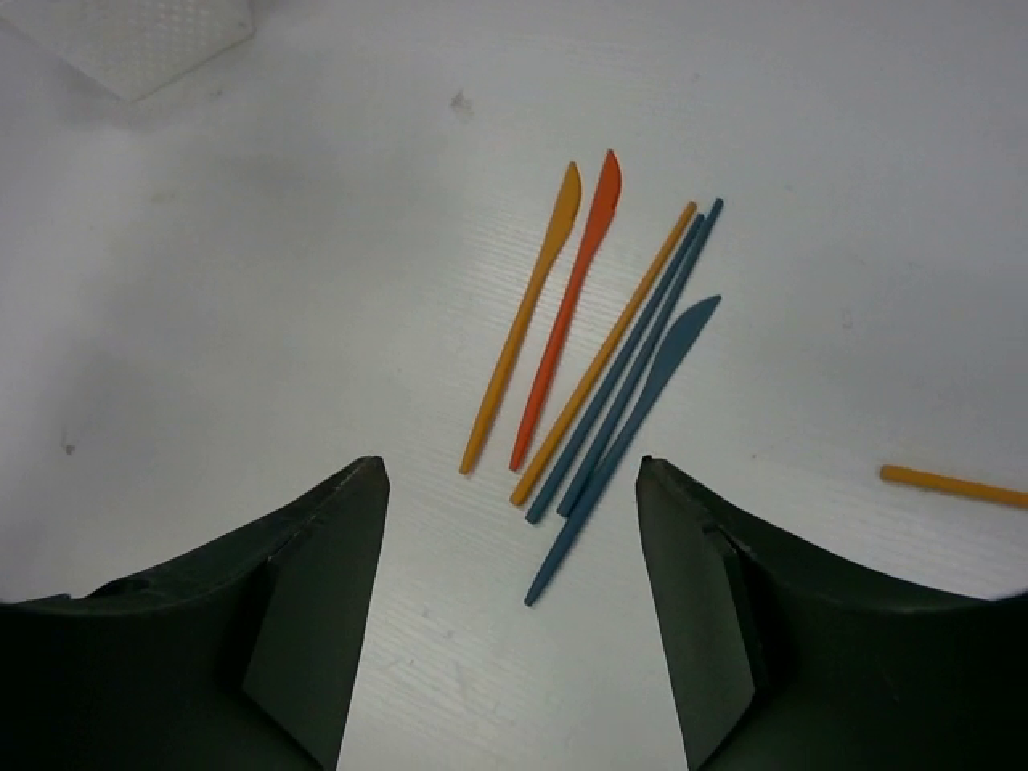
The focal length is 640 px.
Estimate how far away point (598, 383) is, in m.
0.34
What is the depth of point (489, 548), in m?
0.34
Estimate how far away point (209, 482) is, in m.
0.40
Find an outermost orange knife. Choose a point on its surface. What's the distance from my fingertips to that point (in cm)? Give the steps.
Where the fingertips would meet: at (508, 471), depth ~ 14.9 cm
Outermost orange knife: at (513, 336), depth ~ 35.2 cm
Ahead = object depth - fingertip depth = 35.2 - 14.9 = 20.3 cm
Right of the fingertips ~ 0.3 cm
Down from the fingertips ~ -4.6 cm
Straight-line distance = sqrt(ahead**2 + right**2 + down**2) = sqrt(20.3**2 + 0.3**2 + (-4.6)**2) = 20.8 cm
